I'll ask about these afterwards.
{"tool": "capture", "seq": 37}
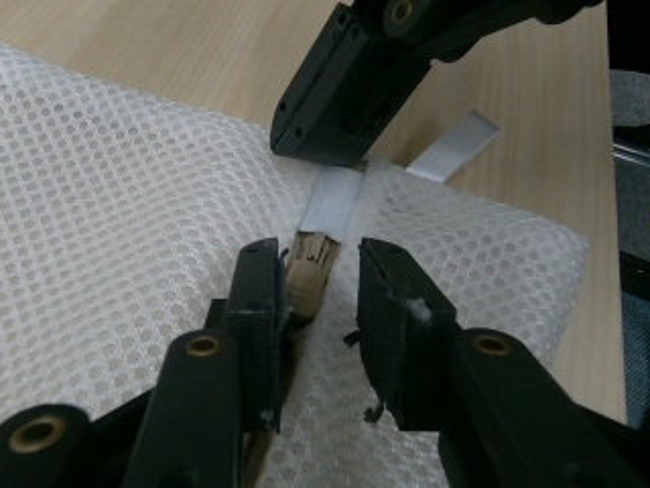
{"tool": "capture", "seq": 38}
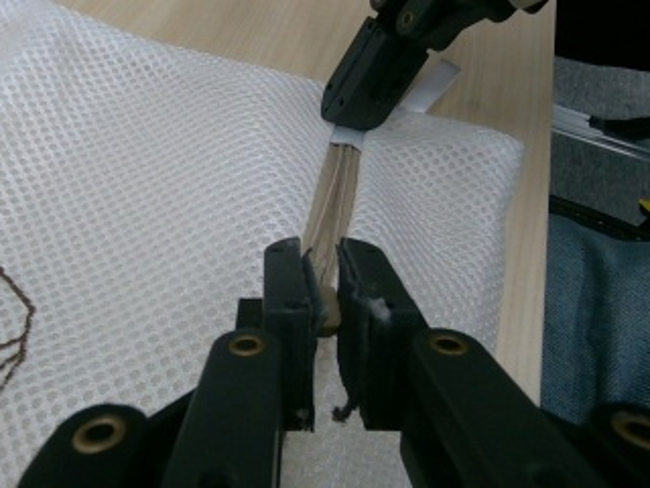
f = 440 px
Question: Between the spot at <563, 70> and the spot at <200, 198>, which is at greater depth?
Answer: The spot at <563, 70>.

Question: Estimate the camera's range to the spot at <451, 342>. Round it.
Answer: Approximately 3 inches.

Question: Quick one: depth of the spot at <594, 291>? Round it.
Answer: Approximately 9 inches.

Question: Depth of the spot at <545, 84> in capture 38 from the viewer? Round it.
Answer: Approximately 9 inches.

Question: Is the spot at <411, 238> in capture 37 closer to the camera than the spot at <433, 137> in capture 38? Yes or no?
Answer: Yes.

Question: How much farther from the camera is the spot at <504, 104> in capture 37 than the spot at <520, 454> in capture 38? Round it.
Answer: 5 inches.

